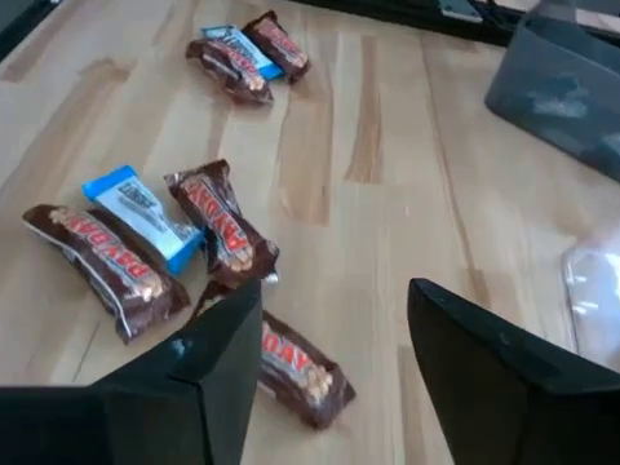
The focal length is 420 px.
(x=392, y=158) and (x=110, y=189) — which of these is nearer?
(x=110, y=189)

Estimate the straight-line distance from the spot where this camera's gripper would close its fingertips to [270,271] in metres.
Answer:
0.136

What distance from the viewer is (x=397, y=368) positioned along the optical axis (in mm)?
237

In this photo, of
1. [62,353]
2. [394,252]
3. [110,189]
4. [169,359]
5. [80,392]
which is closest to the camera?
[80,392]

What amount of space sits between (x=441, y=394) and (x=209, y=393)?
2.00 inches

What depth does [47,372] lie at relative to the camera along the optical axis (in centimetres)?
20.1

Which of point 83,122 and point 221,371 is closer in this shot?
point 221,371

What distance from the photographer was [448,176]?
349 millimetres

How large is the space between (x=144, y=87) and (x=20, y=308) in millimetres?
205

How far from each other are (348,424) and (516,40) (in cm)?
35.4

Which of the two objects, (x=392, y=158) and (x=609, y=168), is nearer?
(x=392, y=158)

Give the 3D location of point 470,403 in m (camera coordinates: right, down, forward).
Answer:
(0.029, 0.031, 0.077)

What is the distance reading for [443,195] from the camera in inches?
13.10

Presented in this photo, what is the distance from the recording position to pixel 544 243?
0.321 m

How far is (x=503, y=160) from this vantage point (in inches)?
14.77

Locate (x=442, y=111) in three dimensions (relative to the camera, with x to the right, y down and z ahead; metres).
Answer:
(0.128, -0.117, 0.406)

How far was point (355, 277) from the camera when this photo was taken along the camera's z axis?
270 mm

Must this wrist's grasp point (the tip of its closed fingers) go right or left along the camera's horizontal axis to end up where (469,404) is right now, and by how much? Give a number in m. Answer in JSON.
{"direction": "right", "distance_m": 0.020}

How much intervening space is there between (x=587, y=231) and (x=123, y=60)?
1.361ft

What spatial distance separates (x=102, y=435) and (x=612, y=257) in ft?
1.258

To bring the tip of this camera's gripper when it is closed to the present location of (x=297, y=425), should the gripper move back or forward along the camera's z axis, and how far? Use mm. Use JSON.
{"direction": "forward", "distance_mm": 100}

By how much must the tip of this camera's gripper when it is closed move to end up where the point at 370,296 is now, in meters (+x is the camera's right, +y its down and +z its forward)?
(0.028, 0.022, 0.153)

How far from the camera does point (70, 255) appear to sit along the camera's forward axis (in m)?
0.219

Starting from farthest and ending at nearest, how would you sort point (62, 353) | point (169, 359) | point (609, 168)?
point (609, 168) → point (62, 353) → point (169, 359)

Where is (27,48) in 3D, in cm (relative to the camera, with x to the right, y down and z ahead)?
(-23.8, -15.5, 34.9)

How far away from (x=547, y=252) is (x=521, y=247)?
0.021 m

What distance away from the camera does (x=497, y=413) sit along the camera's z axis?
6.8 cm
